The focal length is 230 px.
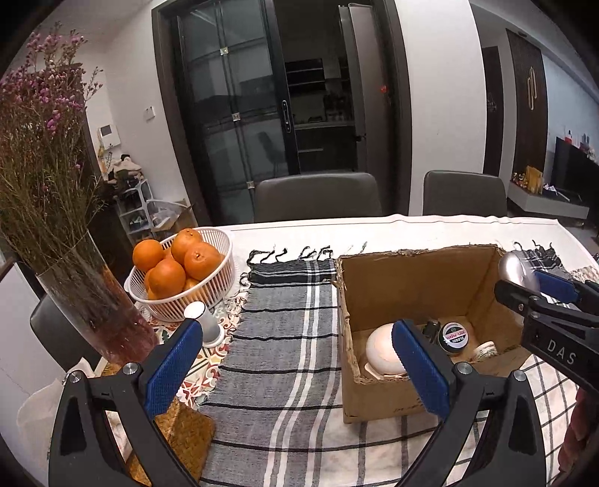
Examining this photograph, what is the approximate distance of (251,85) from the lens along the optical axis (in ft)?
3.728

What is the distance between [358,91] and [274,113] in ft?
1.892

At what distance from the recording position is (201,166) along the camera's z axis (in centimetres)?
151.2

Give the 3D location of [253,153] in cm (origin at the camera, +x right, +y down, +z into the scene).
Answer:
(-29.4, -68.2, 142.6)

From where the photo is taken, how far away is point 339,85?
2644 mm

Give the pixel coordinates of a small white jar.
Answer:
[485,350]

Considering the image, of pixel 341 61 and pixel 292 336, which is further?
pixel 341 61

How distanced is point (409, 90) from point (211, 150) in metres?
1.357

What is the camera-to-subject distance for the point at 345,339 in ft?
0.553

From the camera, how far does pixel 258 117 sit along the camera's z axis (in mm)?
1267

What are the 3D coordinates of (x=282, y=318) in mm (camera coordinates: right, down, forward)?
(-24, 107, 377)

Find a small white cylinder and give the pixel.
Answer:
[204, 322]

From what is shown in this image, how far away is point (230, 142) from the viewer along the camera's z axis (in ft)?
4.556

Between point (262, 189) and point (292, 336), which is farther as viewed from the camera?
point (262, 189)

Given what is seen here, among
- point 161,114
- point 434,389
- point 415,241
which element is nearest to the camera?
point 434,389

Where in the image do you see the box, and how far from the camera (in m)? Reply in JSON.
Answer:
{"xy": [419, 262], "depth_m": 0.244}

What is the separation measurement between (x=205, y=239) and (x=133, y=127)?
1.512 meters

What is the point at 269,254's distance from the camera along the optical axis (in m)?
0.529

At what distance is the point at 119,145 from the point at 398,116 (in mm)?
2040

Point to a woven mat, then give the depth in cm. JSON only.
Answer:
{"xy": [184, 435], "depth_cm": 16.8}

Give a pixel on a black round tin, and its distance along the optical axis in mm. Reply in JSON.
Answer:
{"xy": [454, 335], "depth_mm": 252}

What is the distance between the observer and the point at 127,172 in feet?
4.120
